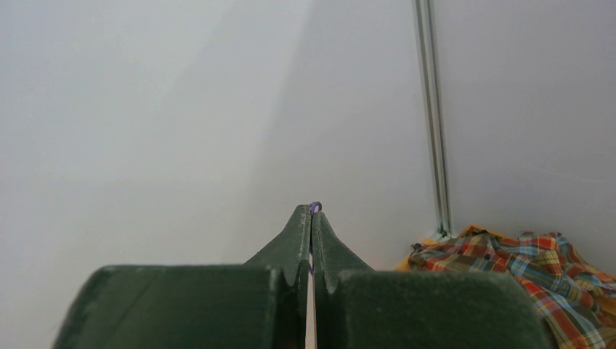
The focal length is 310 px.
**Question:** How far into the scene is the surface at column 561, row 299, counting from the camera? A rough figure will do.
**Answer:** 20 in

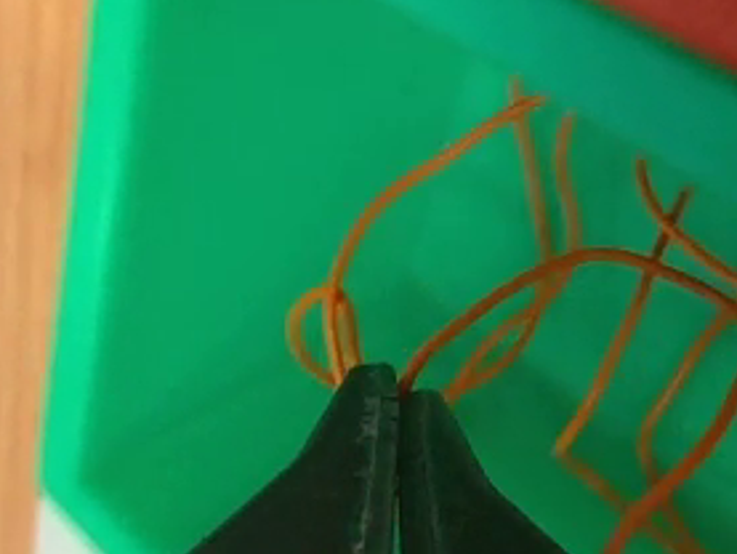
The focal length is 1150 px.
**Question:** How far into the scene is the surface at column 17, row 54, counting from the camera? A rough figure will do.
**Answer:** 12 in

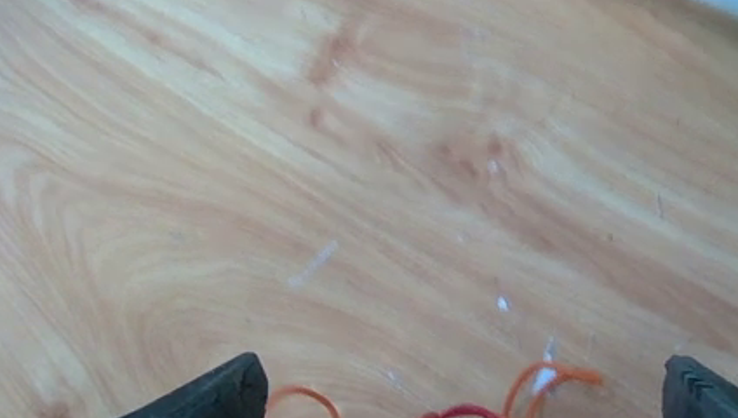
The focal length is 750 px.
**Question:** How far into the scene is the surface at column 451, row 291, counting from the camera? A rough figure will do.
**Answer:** 9 in

